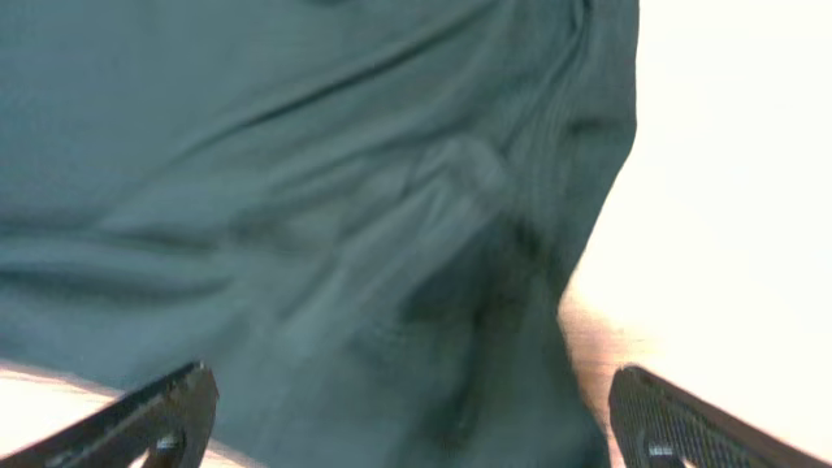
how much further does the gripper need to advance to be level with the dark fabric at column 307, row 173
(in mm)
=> 163 mm
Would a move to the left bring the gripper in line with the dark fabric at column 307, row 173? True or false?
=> true
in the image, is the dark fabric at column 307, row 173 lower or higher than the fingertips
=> higher
